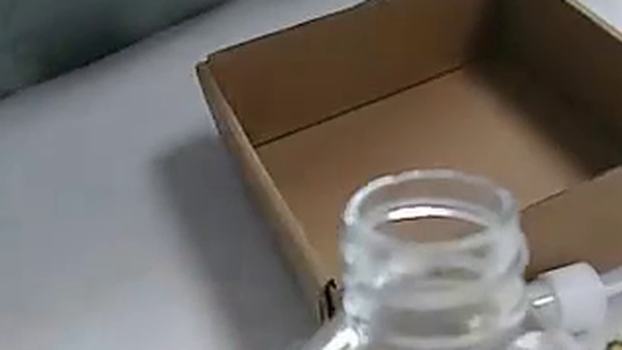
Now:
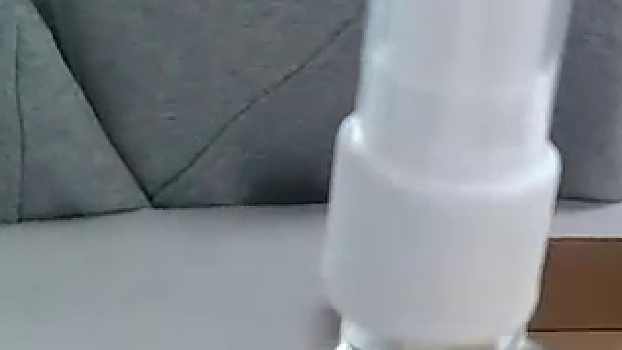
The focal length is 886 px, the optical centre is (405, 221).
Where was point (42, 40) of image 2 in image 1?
out of view
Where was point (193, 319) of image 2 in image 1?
[26, 219]
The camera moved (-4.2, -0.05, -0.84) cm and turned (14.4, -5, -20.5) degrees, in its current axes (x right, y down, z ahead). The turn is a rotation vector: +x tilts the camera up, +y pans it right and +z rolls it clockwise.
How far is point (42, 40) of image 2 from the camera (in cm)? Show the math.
In image 1: out of view, so can't triangulate
Estimated depth ≈ 40.5 cm
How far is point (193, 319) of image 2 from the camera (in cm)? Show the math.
In image 1: (26, 219)
Lens distortion: small
Corrected for the turn = (26, 219) rotated by (-14.4, 5, 20.5) degrees = (94, 319)
Parallax in x = 94 − 193 = -99 px
Pixels from centre = 94 − 405 = -311 px
Depth = (focal length × move right − pixels from centre × move ahead) / parallax = (886 × (-4.2) − (-311) × (-0.84)) / (-99) = (-3721.2 − 261.24) / (-99) = -3982.44 / (-99) = 40.2 cm
